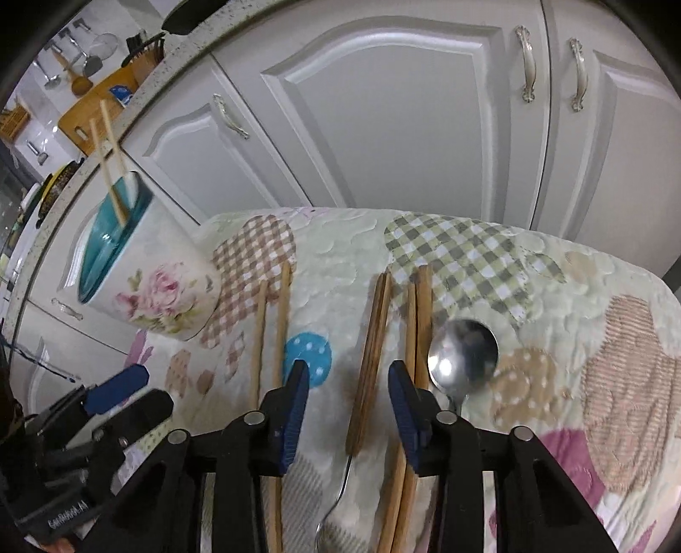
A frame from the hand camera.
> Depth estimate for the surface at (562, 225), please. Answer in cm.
Estimated at 33.6 cm.
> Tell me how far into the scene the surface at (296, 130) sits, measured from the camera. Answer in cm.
It's about 35.7 cm away.
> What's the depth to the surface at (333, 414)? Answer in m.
The camera is 0.147 m from the surface at (333, 414).
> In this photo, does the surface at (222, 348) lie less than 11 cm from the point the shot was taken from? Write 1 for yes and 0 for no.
0
